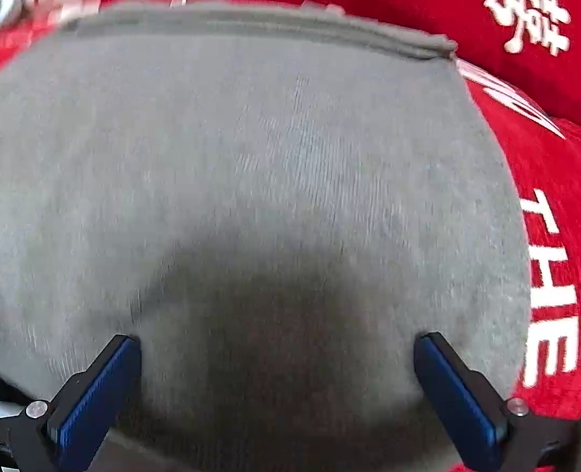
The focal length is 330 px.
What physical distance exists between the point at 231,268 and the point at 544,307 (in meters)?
0.140

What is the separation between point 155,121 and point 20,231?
8.3 cm

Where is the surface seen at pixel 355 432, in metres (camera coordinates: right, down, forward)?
(0.021, 0.061, 0.087)

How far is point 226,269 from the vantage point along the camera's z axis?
4.25 inches

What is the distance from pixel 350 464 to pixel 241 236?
0.086 meters

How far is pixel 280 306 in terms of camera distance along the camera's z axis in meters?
0.103

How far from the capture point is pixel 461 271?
11.5 centimetres

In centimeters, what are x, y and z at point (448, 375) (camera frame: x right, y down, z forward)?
(4.6, 4.0, 8.1)

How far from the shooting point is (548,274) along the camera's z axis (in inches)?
4.91

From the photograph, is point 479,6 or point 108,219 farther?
point 479,6

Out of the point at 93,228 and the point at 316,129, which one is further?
the point at 316,129

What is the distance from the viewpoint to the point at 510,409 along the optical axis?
62 mm

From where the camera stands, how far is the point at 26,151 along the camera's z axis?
5.13 inches

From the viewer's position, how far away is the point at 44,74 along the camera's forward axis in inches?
7.13

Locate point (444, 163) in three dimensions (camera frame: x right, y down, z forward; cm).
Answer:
(7.5, -3.6, 14.5)

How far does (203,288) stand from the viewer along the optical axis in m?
0.104

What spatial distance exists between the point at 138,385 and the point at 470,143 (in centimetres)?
19.2

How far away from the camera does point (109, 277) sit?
10.2 cm

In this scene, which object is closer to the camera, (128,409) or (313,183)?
(128,409)

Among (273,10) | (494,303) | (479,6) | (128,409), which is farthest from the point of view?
(479,6)

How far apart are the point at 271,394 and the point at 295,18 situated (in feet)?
0.882

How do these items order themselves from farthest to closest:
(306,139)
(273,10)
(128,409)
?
(273,10) > (306,139) > (128,409)

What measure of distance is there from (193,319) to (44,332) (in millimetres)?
58
